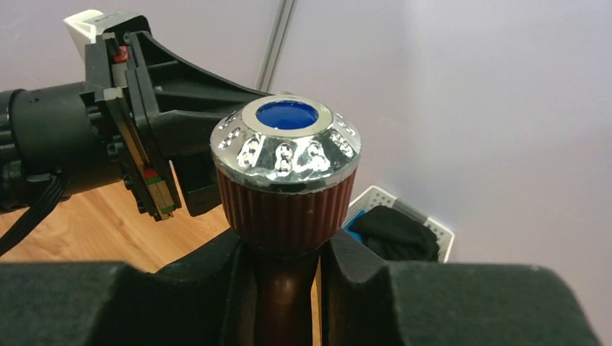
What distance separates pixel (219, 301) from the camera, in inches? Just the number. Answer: 2.5
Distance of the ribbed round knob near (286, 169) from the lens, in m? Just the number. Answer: 0.073
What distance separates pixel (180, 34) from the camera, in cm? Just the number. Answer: 59.2
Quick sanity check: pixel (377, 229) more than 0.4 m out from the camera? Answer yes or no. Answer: Yes.
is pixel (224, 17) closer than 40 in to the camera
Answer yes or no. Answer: Yes.
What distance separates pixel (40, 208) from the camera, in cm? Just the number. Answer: 14.8
